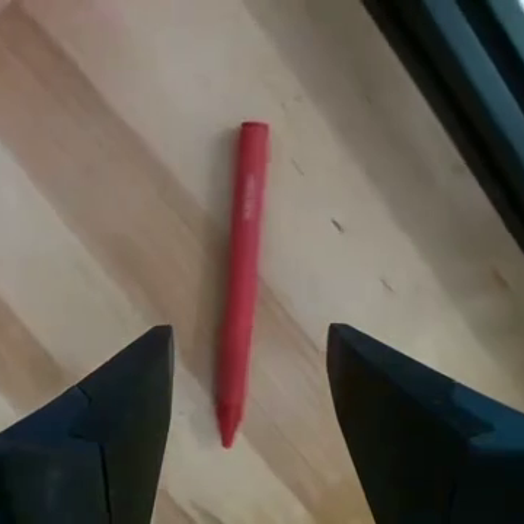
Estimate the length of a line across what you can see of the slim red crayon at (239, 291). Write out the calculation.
True size ≈ 8.8 cm
Edges: (226, 447), (255, 121)
Size in pixels = √((255 − 226)² + (447 − 121)²) = 327 px
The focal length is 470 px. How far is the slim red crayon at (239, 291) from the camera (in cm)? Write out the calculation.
Distance = focal length × true size / size in pixels = 470 × 8.8 / 327 = 12.6 cm
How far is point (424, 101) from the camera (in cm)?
12.5
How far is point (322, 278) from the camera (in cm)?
12.9
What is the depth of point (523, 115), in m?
0.114
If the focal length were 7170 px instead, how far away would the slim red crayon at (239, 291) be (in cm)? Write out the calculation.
Distance = focal length × true size / size in pixels = 7170 × 8.8 / 327 = 193.0 cm
